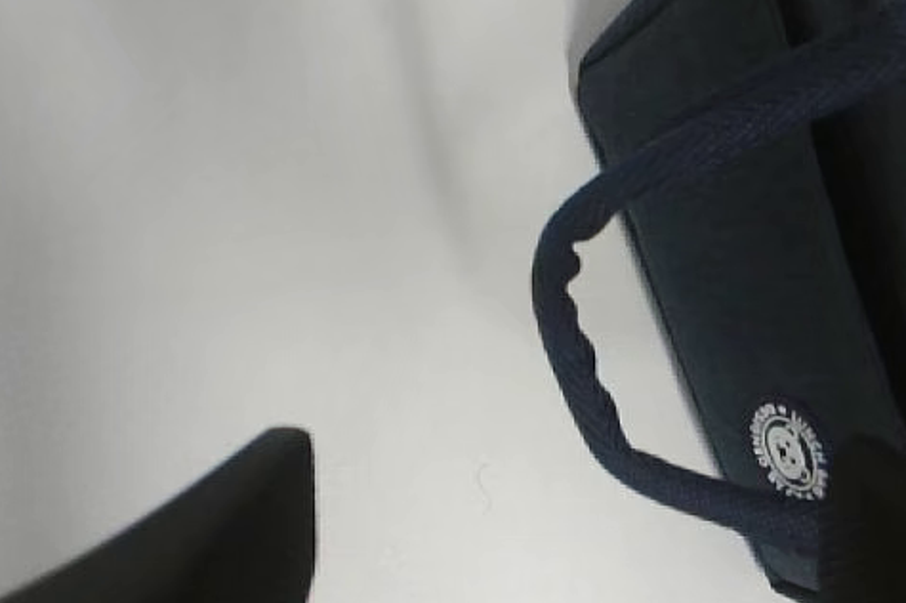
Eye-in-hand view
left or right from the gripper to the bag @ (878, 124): Right
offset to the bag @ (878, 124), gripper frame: 6.8 cm to the right, 2.8 cm up, 10.6 cm forward
